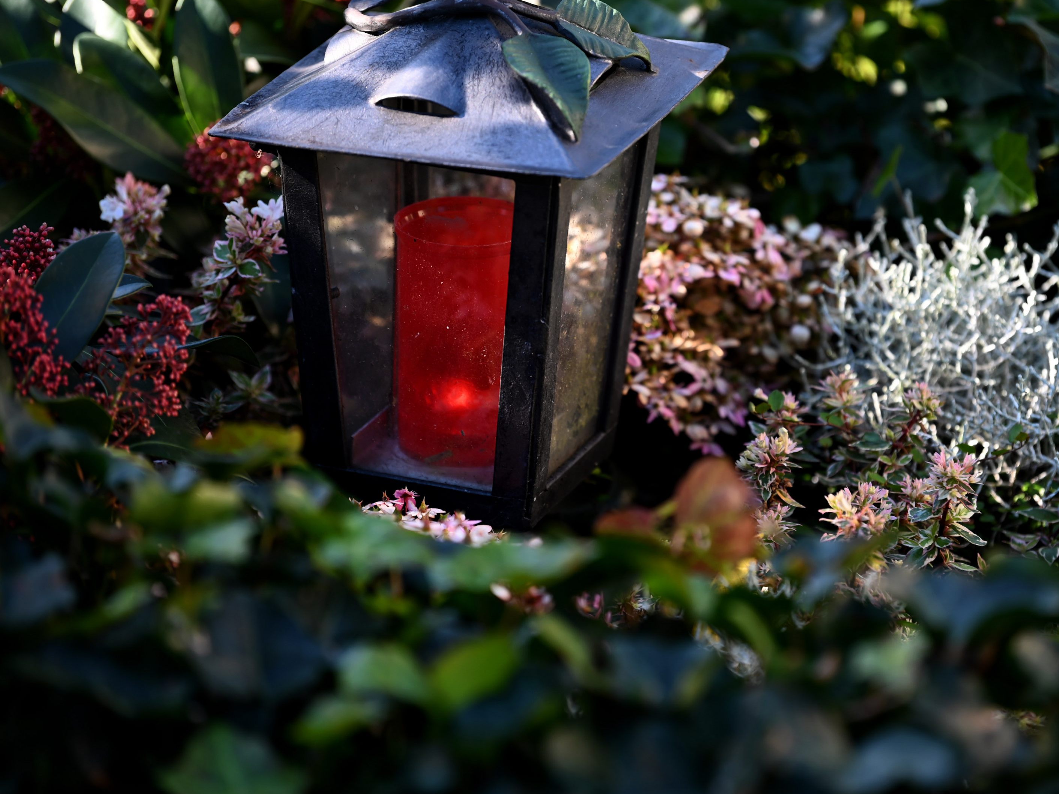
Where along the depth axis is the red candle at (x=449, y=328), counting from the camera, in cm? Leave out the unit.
72.8
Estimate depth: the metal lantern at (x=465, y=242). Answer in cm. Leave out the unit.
74.3
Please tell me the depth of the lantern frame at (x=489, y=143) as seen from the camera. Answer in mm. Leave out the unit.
647
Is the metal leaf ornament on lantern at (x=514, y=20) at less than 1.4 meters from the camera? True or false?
True
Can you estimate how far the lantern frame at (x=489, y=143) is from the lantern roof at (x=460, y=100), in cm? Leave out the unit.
2.7
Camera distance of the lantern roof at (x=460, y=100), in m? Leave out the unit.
0.660
